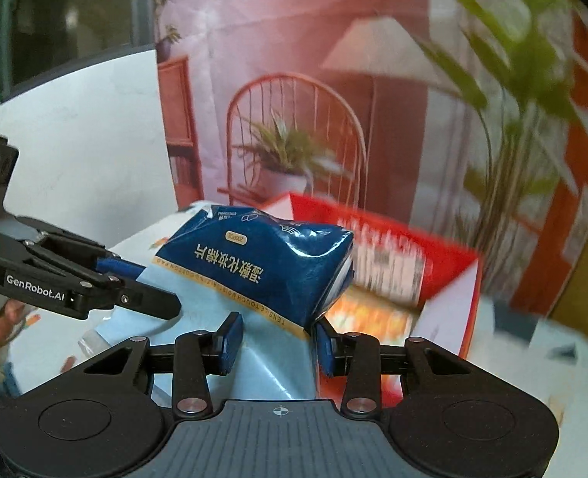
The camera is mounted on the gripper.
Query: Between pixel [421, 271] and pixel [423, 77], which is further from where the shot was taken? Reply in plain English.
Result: That would be pixel [423, 77].
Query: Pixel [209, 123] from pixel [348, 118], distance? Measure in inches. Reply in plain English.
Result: Best guess: 17.1 in.
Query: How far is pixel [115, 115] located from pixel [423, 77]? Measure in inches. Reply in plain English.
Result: approx 44.0 in
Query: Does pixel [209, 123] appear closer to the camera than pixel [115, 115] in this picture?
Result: yep
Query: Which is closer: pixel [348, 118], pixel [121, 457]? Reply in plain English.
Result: That's pixel [121, 457].
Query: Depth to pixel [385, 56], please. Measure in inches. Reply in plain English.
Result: 17.6 in from the camera.
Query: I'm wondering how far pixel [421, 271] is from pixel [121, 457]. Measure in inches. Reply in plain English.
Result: That's roughly 15.3 in.
